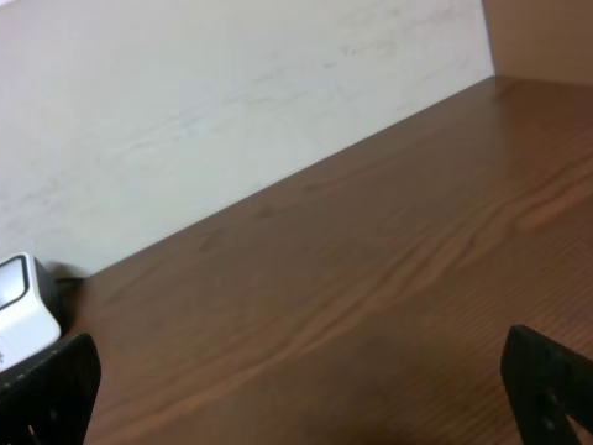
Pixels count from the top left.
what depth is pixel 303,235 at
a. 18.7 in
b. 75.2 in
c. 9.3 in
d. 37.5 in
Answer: a. 18.7 in
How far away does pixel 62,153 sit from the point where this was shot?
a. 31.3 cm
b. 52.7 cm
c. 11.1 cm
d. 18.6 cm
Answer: b. 52.7 cm
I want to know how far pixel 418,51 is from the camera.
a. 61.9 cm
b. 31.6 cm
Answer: a. 61.9 cm
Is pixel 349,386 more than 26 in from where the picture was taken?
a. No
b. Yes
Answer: a. No
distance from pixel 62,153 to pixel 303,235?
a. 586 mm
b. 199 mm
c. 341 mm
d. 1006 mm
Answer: c. 341 mm
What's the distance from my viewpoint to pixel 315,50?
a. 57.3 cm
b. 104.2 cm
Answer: a. 57.3 cm
